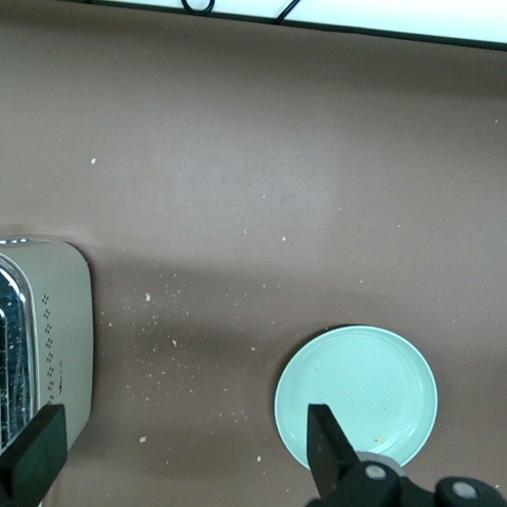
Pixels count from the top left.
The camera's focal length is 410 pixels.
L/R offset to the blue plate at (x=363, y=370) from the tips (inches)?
Estimate: 7.8 inches to the right.

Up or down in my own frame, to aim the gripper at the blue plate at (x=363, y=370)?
The gripper should go down.

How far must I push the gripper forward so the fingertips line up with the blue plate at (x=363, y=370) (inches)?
It's 13.3 inches.

